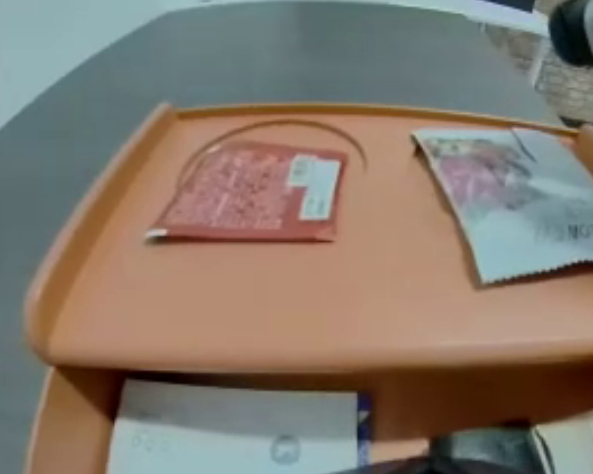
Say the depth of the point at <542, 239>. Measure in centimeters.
9.4 centimeters.
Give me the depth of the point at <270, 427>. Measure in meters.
0.125 meters.
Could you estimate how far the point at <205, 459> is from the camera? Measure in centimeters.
11.8 centimeters.
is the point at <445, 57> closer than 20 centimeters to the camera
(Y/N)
N.
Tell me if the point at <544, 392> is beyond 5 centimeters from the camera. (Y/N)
Y.
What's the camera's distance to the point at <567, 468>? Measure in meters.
0.087 meters.
